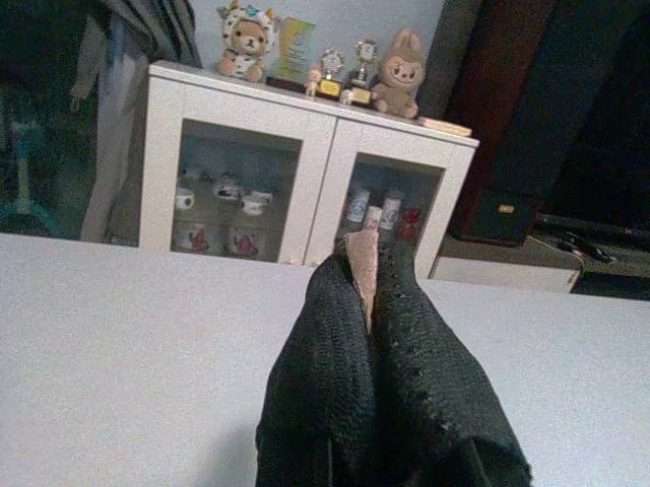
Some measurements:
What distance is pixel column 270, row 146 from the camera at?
856 millimeters
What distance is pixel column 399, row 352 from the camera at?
63 millimeters
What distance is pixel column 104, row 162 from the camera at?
1067 millimeters
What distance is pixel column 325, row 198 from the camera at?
926 millimeters
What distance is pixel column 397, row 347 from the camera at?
63 millimeters
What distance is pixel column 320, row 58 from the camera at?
1072 millimeters
